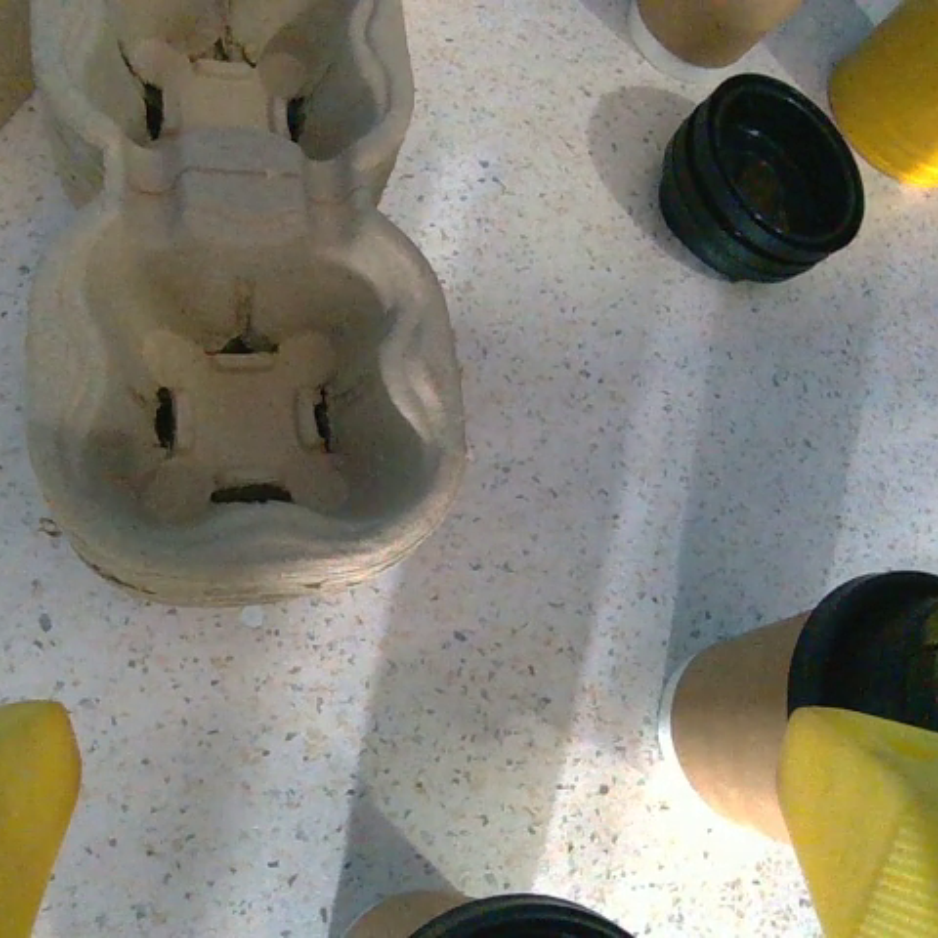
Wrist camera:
Would you say the claw sits to the right of the black lid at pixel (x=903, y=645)?
A) No B) Yes
A) No
If the grey moulded-pulp cup carrier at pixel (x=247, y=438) stays put, does the gripper need to shift left to align with it?
A) Yes B) No
A) Yes
Moving the black lid toward the grey moulded-pulp cup carrier: up or down, as seen in the picture?
A) down B) up
B) up
